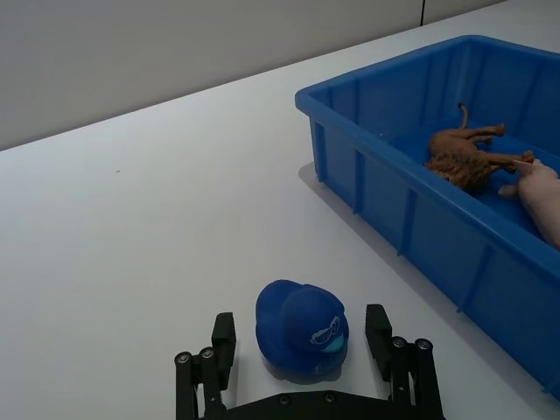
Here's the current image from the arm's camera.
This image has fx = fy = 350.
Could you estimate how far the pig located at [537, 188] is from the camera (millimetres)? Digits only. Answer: 204
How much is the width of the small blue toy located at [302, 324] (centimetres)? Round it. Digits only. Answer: 4
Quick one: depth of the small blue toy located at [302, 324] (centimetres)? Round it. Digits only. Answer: 14
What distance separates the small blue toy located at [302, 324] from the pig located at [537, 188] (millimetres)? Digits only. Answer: 169
